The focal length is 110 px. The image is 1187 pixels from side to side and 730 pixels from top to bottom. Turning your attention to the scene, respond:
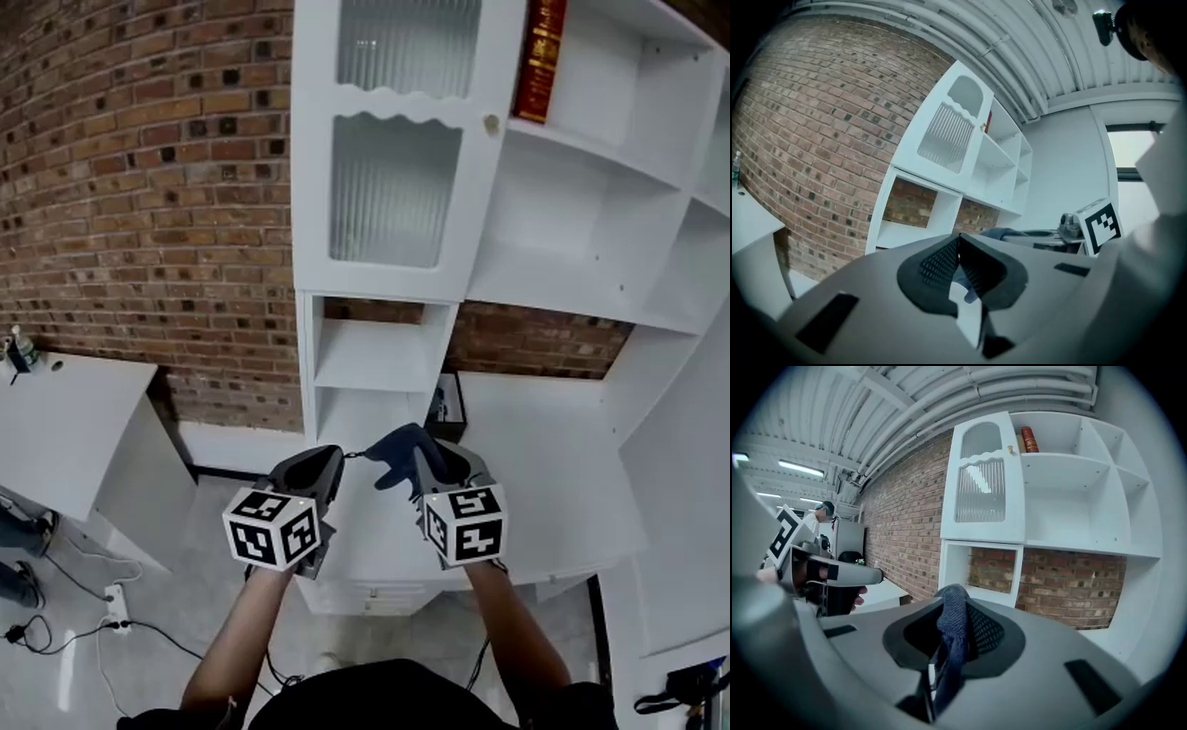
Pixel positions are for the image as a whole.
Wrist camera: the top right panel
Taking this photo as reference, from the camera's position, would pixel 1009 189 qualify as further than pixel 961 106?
Yes

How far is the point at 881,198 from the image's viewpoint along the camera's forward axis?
0.911 ft

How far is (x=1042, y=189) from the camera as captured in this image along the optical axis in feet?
3.374

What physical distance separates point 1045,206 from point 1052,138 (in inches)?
35.16

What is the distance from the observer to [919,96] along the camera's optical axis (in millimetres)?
607

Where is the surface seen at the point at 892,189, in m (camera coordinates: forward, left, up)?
(0.552, 0.376, -0.049)

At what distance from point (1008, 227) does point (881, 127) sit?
1.225 metres

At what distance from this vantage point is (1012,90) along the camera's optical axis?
3.015 ft

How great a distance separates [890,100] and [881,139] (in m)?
0.268

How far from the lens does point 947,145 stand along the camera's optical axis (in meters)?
0.392

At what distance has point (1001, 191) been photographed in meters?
0.751

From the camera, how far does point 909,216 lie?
60.5 cm

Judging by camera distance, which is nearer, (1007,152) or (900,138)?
(900,138)

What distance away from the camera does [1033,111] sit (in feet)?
3.532

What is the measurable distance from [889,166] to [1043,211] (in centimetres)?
132.3

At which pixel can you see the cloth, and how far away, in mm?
[1004, 233], 172 mm

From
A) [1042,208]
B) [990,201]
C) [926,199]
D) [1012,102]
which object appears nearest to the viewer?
[990,201]

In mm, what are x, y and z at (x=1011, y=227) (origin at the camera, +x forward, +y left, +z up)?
(880, -471, -423)
